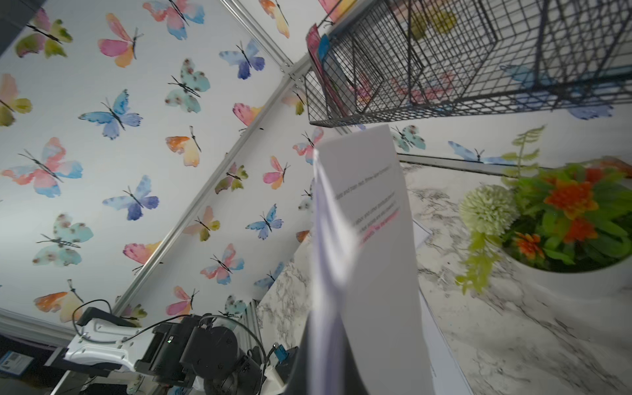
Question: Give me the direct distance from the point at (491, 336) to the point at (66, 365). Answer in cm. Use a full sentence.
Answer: Measured in 3D, the distance from the point at (491, 336) to the point at (66, 365) is 69.3 centimetres.

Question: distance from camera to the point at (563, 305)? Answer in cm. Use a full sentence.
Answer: The distance from the camera to the point at (563, 305) is 29.7 centimetres.

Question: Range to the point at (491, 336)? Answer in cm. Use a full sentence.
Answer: From the viewpoint of this photo, the point at (491, 336) is 33.1 centimetres away.

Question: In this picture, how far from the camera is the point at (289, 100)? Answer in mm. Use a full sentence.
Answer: The range from the camera to the point at (289, 100) is 806 millimetres.

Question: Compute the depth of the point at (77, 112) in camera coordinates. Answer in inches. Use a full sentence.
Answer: In camera coordinates, the point at (77, 112) has a depth of 24.2 inches.

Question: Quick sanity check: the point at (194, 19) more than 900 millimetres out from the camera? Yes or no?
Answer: No.

